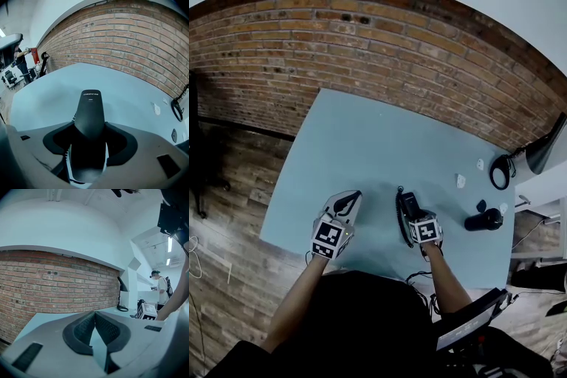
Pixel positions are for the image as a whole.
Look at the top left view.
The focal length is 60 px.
(1) Which is the far one, the black handset seen at [89, 109] or the surface at [133, 84]? Format: JSON
Solution: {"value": "surface at [133, 84]"}
(2) what depth is the surface at [50, 116] at
Answer in cm. Format: JSON
Solution: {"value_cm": 15.5}
(3) From the camera, how far is the surface at [128, 69] (cm)? Format: JSON
Solution: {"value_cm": 43.1}
(4) Report the depth value at the surface at [40, 113]. Answer in cm. Format: JSON
Solution: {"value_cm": 15.4}
(5) Looking at this photo, what's the depth of the surface at [57, 109] (cm)? Format: JSON
Solution: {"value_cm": 17.8}
(6) For this image, determine the depth of the surface at [54, 55]. Answer in cm. Format: JSON
Solution: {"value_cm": 93.7}
